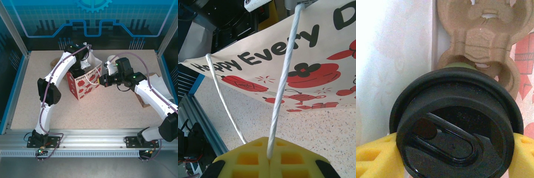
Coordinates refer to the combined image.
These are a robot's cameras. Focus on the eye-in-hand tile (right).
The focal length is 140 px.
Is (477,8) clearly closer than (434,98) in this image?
No

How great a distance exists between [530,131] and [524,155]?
86 millimetres

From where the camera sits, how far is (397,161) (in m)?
0.079

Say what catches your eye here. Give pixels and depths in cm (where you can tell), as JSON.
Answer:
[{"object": "pulp cup carrier", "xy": [487, 41]}, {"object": "takeout coffee", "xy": [456, 122], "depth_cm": 7.7}]

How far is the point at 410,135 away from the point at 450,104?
29mm

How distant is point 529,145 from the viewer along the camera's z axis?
0.234ft

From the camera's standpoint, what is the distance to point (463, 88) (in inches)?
3.02

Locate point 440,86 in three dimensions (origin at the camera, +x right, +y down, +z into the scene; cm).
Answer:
(-0.3, -0.2, 8.0)

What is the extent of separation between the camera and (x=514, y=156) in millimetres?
76

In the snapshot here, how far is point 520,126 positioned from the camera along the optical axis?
87mm

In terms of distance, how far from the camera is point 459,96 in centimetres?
6.8

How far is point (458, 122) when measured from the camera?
0.251 ft

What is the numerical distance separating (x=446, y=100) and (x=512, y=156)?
0.168ft

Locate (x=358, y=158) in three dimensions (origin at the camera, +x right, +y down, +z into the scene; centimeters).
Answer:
(-4.0, 3.3, 7.0)

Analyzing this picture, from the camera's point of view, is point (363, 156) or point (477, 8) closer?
point (363, 156)

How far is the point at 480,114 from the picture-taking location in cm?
7.3

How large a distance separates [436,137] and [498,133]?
0.034 m
